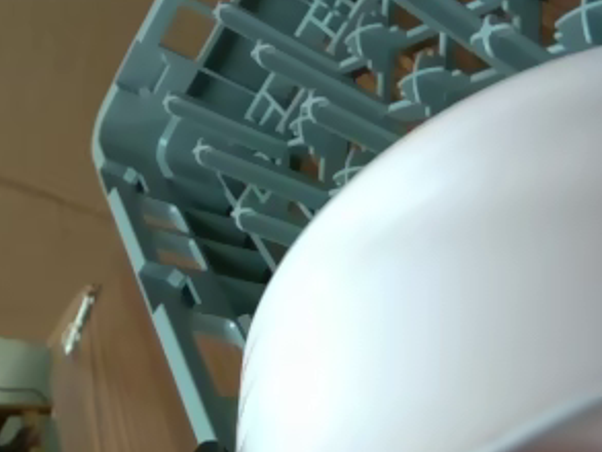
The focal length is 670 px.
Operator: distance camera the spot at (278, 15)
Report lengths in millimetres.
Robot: 392 millimetres
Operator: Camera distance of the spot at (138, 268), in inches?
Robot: 12.0 inches
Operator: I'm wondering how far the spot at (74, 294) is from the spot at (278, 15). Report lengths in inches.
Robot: 12.1 inches
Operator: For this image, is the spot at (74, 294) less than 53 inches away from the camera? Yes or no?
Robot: Yes
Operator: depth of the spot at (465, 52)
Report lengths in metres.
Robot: 0.306 metres
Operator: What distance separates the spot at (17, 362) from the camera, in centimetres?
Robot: 238.5 centimetres
